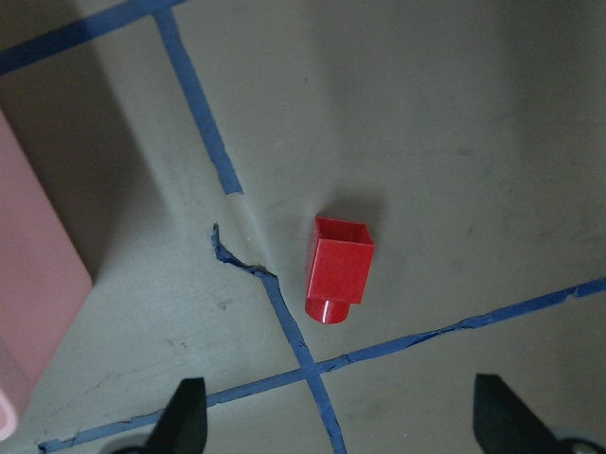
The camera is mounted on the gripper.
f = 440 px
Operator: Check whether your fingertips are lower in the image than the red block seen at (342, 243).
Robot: Yes.
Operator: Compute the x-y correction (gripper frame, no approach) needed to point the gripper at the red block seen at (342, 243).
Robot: You'd move 7 millimetres right and 41 millimetres up.
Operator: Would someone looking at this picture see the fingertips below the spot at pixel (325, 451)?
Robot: No.
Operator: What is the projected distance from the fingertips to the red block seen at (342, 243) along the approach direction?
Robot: Still 75 millimetres.
